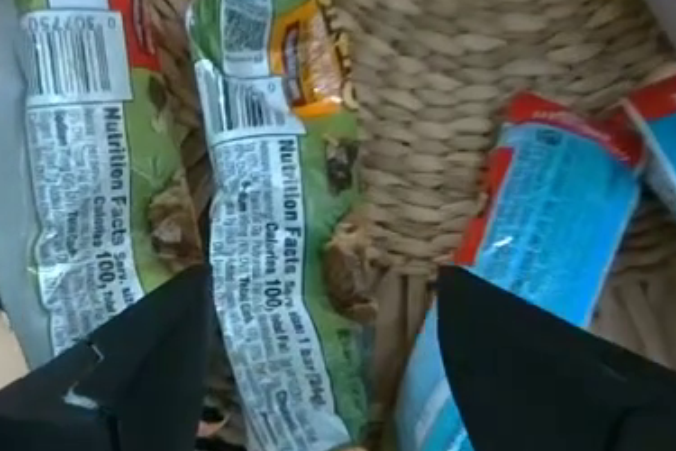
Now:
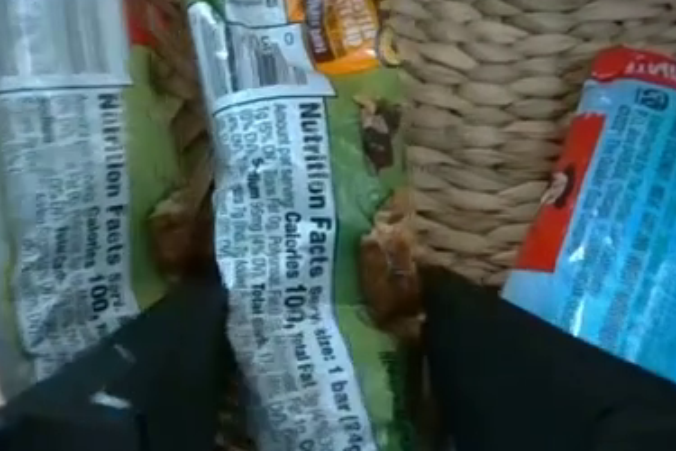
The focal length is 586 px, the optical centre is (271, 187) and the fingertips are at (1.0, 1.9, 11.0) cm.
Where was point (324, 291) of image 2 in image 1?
[295, 285]
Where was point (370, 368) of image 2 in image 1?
[330, 341]
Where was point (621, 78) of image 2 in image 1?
[528, 121]
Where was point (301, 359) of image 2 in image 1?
[279, 332]
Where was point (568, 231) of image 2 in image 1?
[484, 235]
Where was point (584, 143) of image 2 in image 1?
[500, 169]
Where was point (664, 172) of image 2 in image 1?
[555, 191]
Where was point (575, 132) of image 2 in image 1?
[495, 161]
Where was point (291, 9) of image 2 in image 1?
[273, 65]
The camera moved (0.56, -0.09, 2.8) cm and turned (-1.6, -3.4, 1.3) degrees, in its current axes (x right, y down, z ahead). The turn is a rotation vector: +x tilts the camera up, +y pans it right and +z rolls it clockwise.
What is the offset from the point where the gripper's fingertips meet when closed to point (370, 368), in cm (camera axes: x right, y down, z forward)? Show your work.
Match in image 1: (330, 341)
Lens distortion: small
Corrected for the turn = (330, 341) rotated by (1.6, 3.4, -1.3) degrees = (368, 323)
Parallax in y = 323 - 368 = -45 px
Pixels from centre = 323 - 187 = 136 px
Depth = (focal length · move down - pixels from centre · move ahead) / parallax = (586 · (-0.09) - 136 · 2.8) / (-45) = (-52.74 - 380.8) / (-45) = -433.54 / (-45) = 9.6 cm
Right of the camera = (x - centre x) · depth / focal length = (370 - 271) · 9.6 / 586 = 1.6 cm
Down from the camera = (y - centre y) · depth / focal length = (368 - 187) · 9.6 / 586 = 3.0 cm
From the fingertips = (right, down, depth) - fingertips = (1.6, 3.0, 9.6) - (1.0, 1.9, 11.0) = (0.6, 1.1, -1.4) cm
Between the fingers? yes
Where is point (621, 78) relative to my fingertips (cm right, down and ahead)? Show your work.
Match in image 1: (528, 121)
Lens distortion: small
Corrected for the turn = (528, 121) rotated by (1.6, 3.4, -1.3) degrees = (570, 96)
Parallax in x = 570 - 621 = -51 px
Pixels from centre = 570 - 271 = 299 px
Depth = (focal length · move right - pixels from centre · move ahead) / parallax = (586 · 0.56 - 299 · 2.8) / (-51) = (328.16 - 837.2) / (-51) = -509.04 / (-51) = 10.0 cm
Right of the camera = (x - centre x) · depth / focal length = (621 - 271) · 10.0 / 586 = 6.0 cm
Down from the camera = (y - centre y) · depth / focal length = (78 - 187) · 10.0 / 586 = -1.9 cm
From the fingertips = (right, down, depth) - fingertips = (6.0, -1.9, 10.0) - (1.0, 1.9, 11.0) = (5.0, -3.8, -1.0) cm
Between the fingers? no
